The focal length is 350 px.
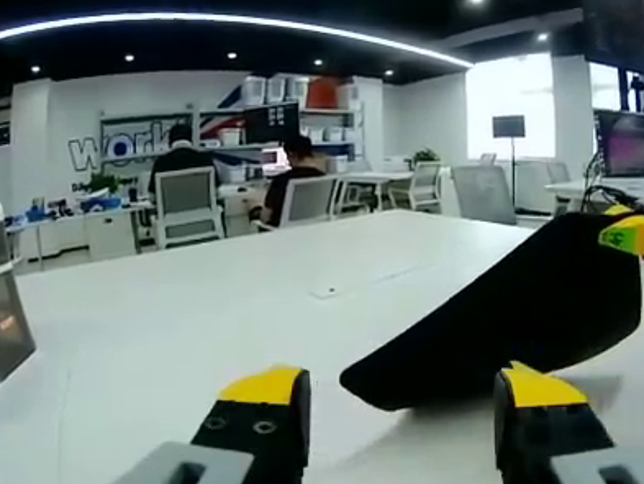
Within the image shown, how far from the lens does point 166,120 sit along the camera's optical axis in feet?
15.33

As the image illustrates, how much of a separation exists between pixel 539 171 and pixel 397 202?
2435 millimetres

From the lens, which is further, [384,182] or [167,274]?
[384,182]

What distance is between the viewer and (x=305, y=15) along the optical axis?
3762 millimetres

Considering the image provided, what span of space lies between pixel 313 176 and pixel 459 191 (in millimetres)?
962

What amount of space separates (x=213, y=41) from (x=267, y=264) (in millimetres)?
4899

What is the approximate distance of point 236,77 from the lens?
205.62 inches

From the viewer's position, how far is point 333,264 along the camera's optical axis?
2.623 feet

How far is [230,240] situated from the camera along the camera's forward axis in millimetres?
1110

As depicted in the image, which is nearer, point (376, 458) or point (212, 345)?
point (376, 458)

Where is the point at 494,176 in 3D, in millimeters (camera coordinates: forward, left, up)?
(2072, -1141, 432)

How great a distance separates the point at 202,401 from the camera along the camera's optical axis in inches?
13.76

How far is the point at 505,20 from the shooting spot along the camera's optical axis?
11.183 feet

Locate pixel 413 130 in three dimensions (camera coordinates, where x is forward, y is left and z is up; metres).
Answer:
(6.132, -1.697, 2.112)

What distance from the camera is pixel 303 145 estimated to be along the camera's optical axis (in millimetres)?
2294

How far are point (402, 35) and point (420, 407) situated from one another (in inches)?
207.65

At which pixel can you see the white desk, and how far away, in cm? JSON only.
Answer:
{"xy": [167, 325], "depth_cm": 53.2}

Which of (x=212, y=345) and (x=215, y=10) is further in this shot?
(x=215, y=10)
